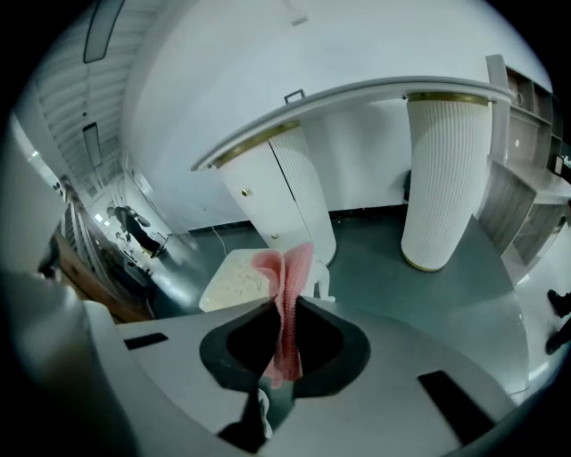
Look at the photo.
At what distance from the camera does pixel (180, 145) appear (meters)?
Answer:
approx. 1.021 m
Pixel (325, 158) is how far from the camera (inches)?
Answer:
approx. 29.4 in
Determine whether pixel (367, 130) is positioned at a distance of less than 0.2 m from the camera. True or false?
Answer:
false
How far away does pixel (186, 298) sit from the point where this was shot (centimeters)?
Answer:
approx. 114.4 cm
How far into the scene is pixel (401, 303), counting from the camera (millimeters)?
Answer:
approx. 455 mm
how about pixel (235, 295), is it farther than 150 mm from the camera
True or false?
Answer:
true
